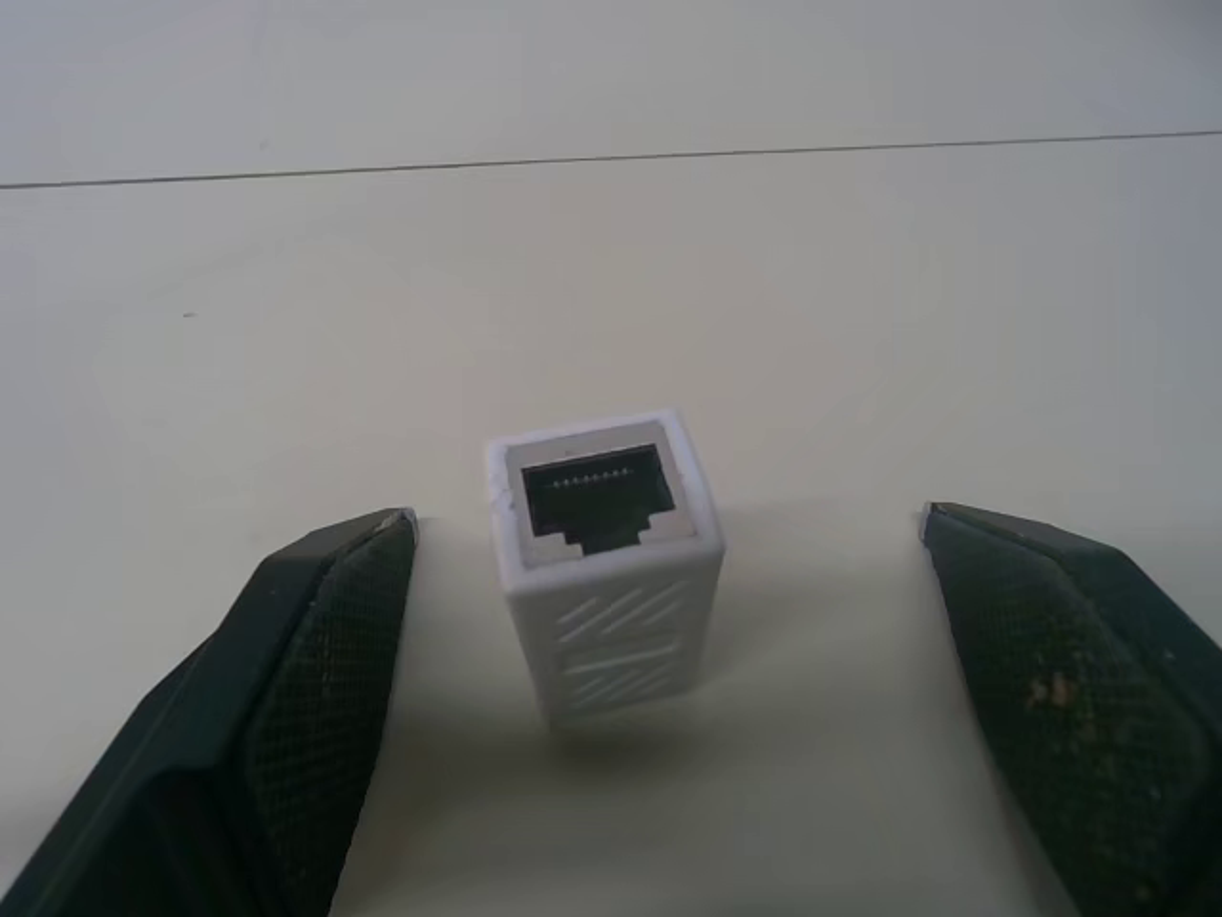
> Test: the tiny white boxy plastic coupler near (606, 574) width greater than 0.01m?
Yes
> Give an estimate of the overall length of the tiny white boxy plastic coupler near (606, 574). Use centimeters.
3.4cm
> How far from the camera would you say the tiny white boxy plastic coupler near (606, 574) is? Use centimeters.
7.3cm
